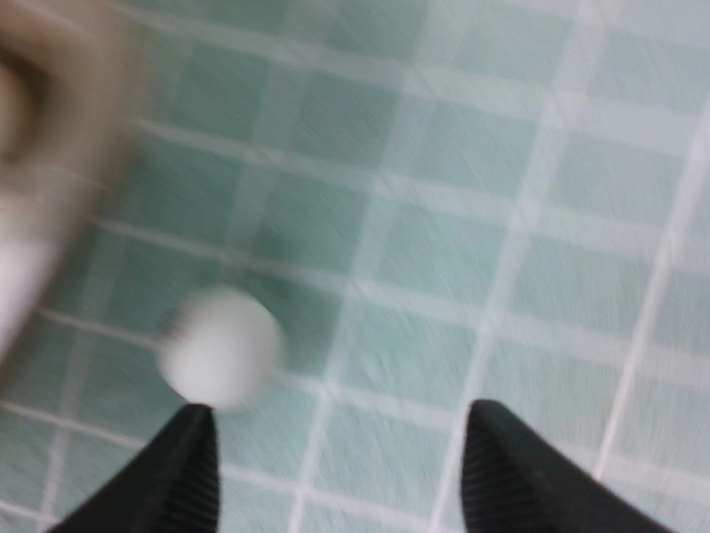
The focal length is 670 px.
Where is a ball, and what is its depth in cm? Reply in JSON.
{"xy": [220, 352], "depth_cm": 19.3}
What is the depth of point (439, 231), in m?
0.215
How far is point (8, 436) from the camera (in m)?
0.255
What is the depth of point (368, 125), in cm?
21.7
